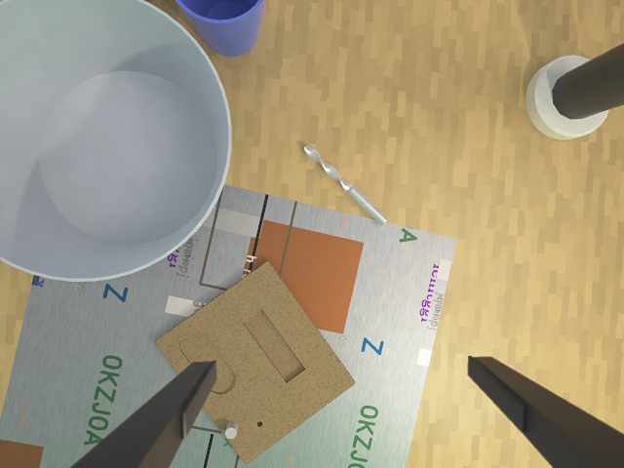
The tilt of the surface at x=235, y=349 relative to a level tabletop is 0 degrees.
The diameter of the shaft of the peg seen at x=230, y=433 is 1 centimeter.
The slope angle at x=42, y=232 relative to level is 77 degrees.
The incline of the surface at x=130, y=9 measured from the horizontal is 82 degrees.
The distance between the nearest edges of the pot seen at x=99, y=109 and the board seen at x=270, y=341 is 7 centimeters.
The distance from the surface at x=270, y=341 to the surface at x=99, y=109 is 30 centimeters.
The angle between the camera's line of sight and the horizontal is 85 degrees.
